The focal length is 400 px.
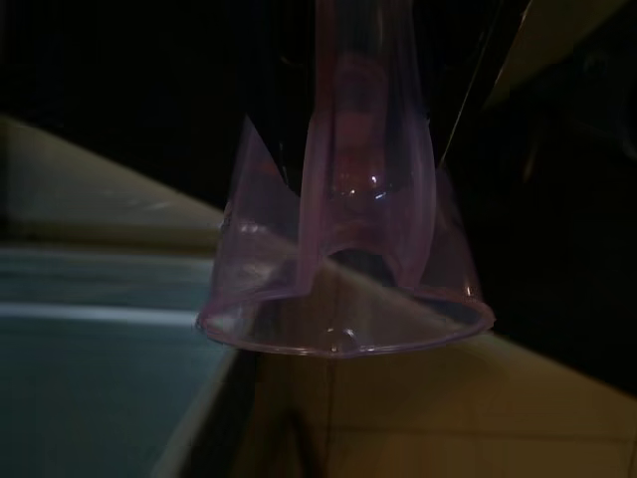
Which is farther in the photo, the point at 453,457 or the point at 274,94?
the point at 453,457

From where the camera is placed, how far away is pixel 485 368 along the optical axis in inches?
31.53

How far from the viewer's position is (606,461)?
32.40 inches

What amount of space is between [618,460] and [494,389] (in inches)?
12.18

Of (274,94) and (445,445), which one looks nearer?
(274,94)

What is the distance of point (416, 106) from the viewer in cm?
7.6

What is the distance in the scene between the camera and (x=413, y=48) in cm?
7.4

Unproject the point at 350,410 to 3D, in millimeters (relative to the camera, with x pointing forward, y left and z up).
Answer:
(808, -64, -339)

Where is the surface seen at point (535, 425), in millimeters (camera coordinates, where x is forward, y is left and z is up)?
(816, -451, -376)

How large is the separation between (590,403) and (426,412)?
341 mm

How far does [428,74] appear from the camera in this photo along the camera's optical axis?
7.2cm

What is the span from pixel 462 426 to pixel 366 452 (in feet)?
0.674

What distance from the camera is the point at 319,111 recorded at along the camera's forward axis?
76 mm

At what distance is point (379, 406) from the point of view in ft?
2.650

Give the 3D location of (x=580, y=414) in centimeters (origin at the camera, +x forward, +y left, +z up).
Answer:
(81.3, -54.2, -35.2)

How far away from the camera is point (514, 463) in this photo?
0.826 metres

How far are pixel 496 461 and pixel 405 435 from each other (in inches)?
7.90

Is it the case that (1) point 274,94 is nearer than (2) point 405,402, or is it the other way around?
(1) point 274,94

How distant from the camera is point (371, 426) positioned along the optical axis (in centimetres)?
81.2

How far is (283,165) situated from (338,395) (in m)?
0.790

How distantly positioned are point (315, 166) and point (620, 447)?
3.491ft
